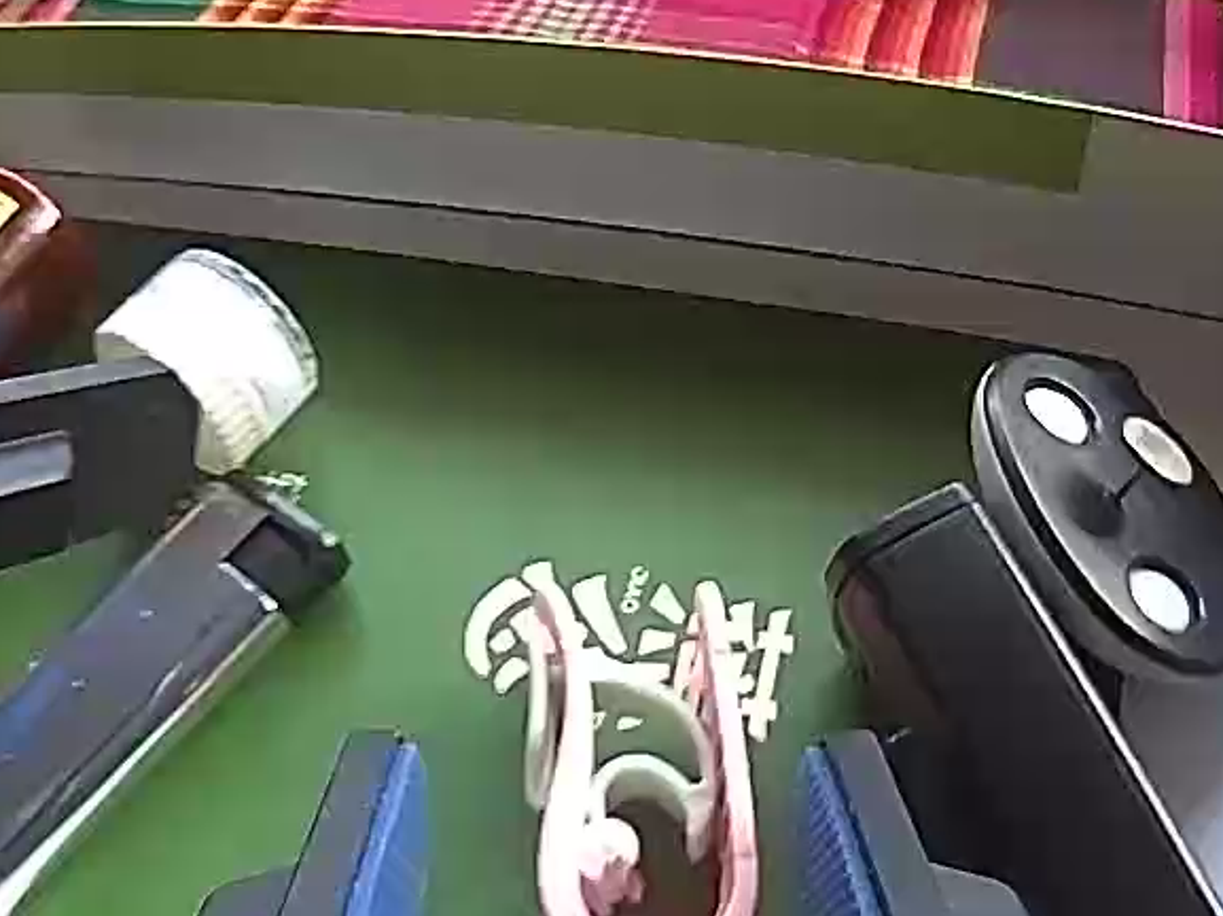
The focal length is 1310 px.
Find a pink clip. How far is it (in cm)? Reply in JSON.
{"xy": [588, 853], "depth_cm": 12.5}
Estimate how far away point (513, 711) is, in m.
0.154
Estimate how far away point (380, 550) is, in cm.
17.0
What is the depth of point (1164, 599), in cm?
13.5
